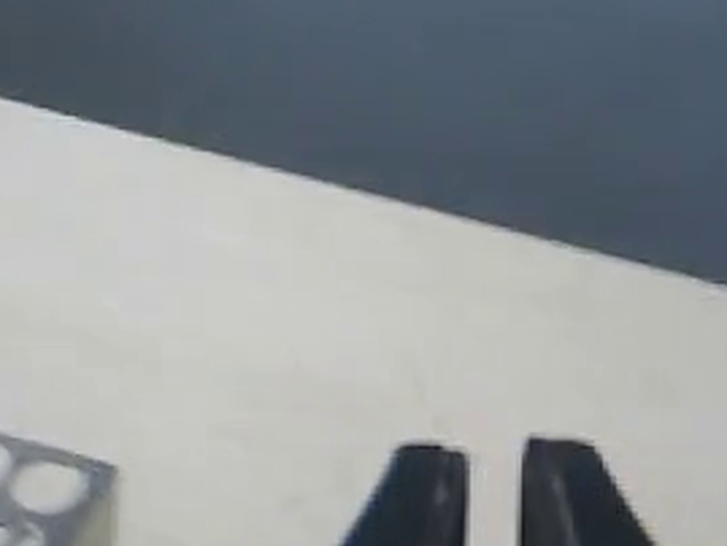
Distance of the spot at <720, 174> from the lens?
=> 38.2 in
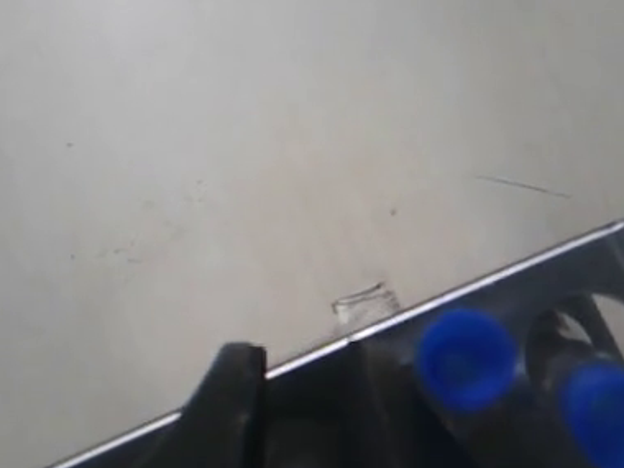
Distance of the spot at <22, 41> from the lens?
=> 9.6 in
